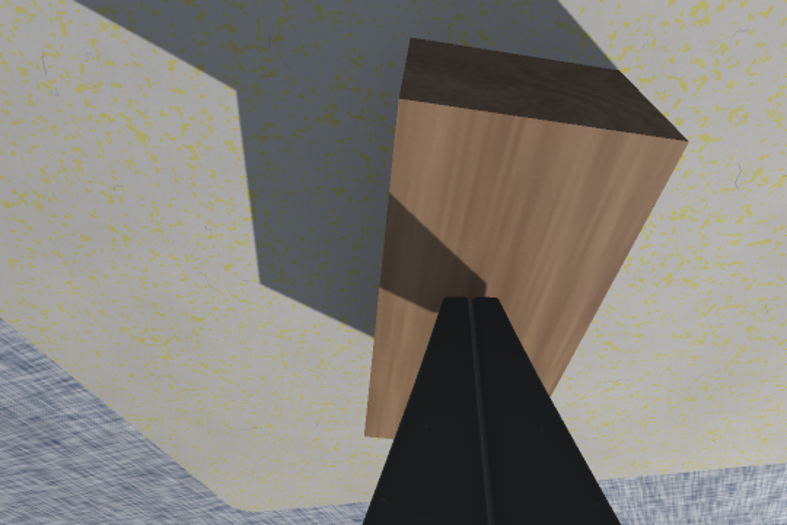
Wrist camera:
Looking at this frame, how far are the fingertips from the block (centimeters)? Roughly is fine.
Answer: Distance from the fingertips to the block: 3 centimetres.
What's the depth to the point at (143, 331) (centimeters)? Roughly is fine.
Answer: The distance from the camera to the point at (143, 331) is 19 centimetres.
Along the gripper's pointing direction, how far is the fingertip plane from the point at (298, 2) (centimeters)? Roughly is fine.
Answer: Only counting the approach direction, the point at (298, 2) is forward of the fingertip plane by 4 centimetres.
How far is the point at (298, 2) displaced sideways from the gripper fingers (centimeters)? Roughly is fine.
Answer: To line the gripper up with the point at (298, 2), it needs to move 4 centimetres left.
Does the end effector need a leftward or rightward shift to align with the point at (784, 126)?
Answer: With the gripper as reference, the point at (784, 126) sits to the right.
tcp to the point at (784, 126) along the approach axis, how far
Measure in centimeters. Roughly is fine.
Answer: The along-axis distance from the fingertips to the point at (784, 126) works out to 4 centimetres.
What direction, left or right, puts the gripper in line with the point at (143, 331)?
Answer: Relative to my fingers, the point at (143, 331) is on my left.
